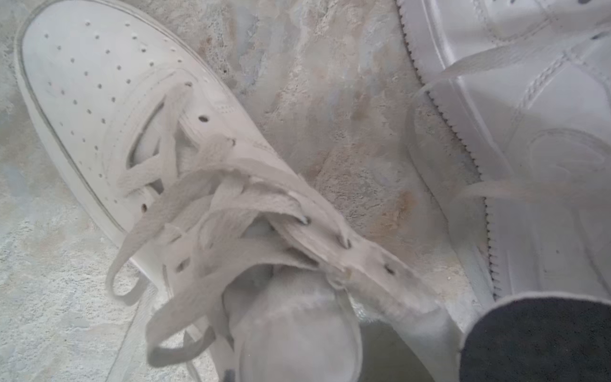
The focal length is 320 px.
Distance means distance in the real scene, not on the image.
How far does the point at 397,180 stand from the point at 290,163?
6.5 centimetres

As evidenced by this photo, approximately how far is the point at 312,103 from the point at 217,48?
0.201ft

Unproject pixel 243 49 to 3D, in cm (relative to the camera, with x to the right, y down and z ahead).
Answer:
(-3.7, -7.5, 17.9)

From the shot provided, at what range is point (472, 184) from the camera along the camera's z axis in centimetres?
20.5

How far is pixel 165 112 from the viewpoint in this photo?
0.130 metres

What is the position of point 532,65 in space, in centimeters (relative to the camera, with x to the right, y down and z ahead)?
(8.9, -4.7, 14.6)

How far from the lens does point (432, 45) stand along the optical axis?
17.9 centimetres

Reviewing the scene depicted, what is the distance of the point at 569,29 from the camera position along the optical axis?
13.8cm

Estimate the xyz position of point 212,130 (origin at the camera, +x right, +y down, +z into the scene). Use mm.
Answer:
(-38, -23, 125)

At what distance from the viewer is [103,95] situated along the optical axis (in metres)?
0.136

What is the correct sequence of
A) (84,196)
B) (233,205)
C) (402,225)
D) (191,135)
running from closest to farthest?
1. (233,205)
2. (191,135)
3. (84,196)
4. (402,225)

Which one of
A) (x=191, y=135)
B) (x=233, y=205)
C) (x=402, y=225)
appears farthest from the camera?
(x=402, y=225)

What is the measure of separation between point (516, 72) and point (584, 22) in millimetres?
23

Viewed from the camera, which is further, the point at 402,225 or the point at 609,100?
the point at 402,225

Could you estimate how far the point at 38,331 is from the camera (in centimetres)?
16.5

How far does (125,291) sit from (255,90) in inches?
5.31

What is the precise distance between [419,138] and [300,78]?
78mm

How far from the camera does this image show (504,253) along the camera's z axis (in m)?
0.202

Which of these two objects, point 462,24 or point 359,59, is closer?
point 462,24

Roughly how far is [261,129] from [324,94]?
0.135 feet

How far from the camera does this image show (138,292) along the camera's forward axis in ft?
0.577

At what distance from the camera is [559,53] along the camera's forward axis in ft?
0.458
